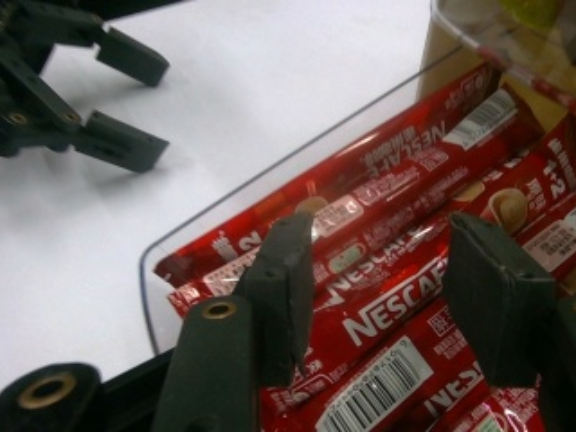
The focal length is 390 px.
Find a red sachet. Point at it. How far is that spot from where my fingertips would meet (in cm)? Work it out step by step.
Where the fingertips would meet: pixel (375, 238), depth ≈ 11.2 cm
Red sachet: pixel (413, 130), depth ≈ 14.3 cm
Ahead = object depth - fingertip depth = 14.3 - 11.2 = 3.1 cm
Right of the fingertips ≈ 1.6 cm
Down from the fingertips ≈ -3.8 cm
Total distance = √(ahead² + right² + down²) = √(3.1² + 1.6² + (-3.8)²) = 5.2 cm
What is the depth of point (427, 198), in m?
0.136
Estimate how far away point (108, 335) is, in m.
0.164
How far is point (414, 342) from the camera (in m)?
0.105
